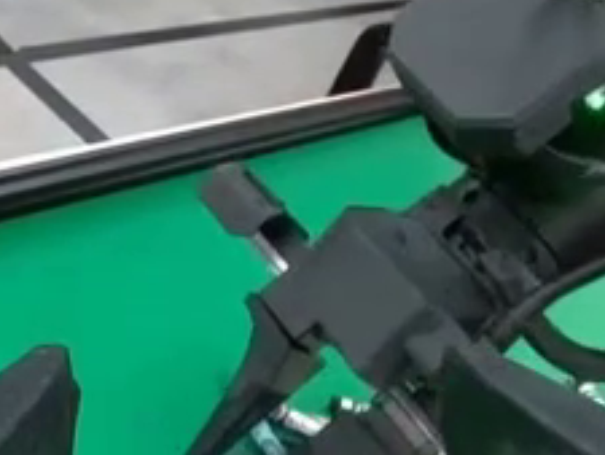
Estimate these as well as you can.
Can you tell me which is farther away, the point at column 552, row 205 or the point at column 133, row 232?
the point at column 133, row 232
I'd like the distance from the camera to the point at column 531, row 82. Use mm. Roughly is fine.
249 millimeters
Tell me the distance from the camera to the point at column 36, row 216. Use mm. Roughly is fine.
402 millimeters
Guess how far the point at column 289, row 294 is from the lens. Use mm. Roughly is fine.
294 millimeters
Please give distance of the point at column 531, row 82 from the point at column 36, row 216. Use mm. Roughly is fine.
245 millimeters
What's the z-distance of the point at column 178, row 28 from the camera in mm? Roughly is fine.
1784 millimeters
